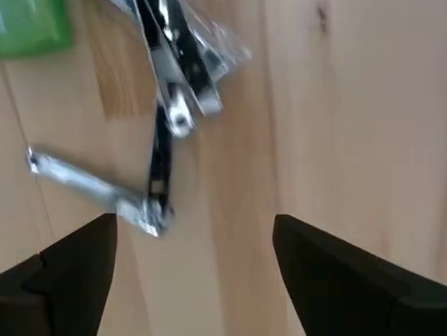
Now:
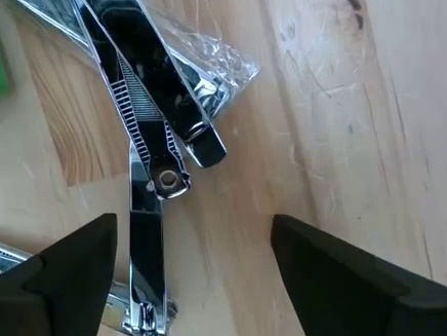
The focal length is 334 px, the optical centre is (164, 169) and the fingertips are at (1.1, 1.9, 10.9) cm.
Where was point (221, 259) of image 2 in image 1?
[208, 180]
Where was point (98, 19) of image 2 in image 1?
[150, 6]
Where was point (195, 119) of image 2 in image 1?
[204, 83]
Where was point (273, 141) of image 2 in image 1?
[255, 103]
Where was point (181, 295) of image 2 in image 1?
[178, 203]
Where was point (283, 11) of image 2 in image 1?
[274, 14]
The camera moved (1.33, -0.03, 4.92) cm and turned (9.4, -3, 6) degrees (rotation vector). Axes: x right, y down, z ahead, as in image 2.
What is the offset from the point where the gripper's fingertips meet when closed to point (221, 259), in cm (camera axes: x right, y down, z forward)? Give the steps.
Same point in image 1: (208, 180)
Lens distortion: small
Without the rotation = (208, 180) rotated by (-9.4, 3, -6) degrees = (231, 230)
Parallax in y = 230 − 259 = -29 px
Pixels from centre = 230 − 169 = 61 px
Depth = (focal length × move down − pixels from centre × move ahead) ÷ parallax = (334 × (-0.03) − 61 × 4.92) ÷ (-29) = (-10.02 − 300.12) ÷ (-29) = -310.14 ÷ (-29) = 10.7 cm
Right of the camera = (x − centre x) × depth ÷ focal length = (221 − 164) × 10.7 ÷ 334 = 1.8 cm
Down from the camera = (y − centre y) × depth ÷ focal length = (259 − 169) × 10.7 ÷ 334 = 2.9 cm
From the fingertips = (right, down, depth) − fingertips = (1.8, 2.9, 10.7) − (1.1, 1.9, 10.9) = (0.7, 1.0, -0.2) cm
Between the fingers? yes
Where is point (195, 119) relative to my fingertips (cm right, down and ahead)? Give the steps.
Same point in image 1: (204, 83)
Lens distortion: small
Without the rotation = (204, 83) rotated by (-9.4, 3, -6) degrees = (214, 135)
Parallax in x = 214 − 195 = 19 px
Pixels from centre = 214 − 164 = 50 px
Depth = (focal length × move right − pixels from centre × move ahead) ÷ parallax = (334 × 1.33 − 50 × 4.92) ÷ 19 = (444.22 − 246) ÷ 19 = 198.22 ÷ 19 = 10.4 cm
Right of the camera = (x − centre x) × depth ÷ focal length = (195 − 164) × 10.4 ÷ 334 = 1.0 cm
Down from the camera = (y − centre y) × depth ÷ focal length = (119 − 169) × 10.4 ÷ 334 = -1.6 cm
From the fingertips = (right, down, depth) − fingertips = (1.0, -1.6, 10.4) − (1.1, 1.9, 10.9) = (-0.1, -3.5, -0.5) cm
Between the fingers? no
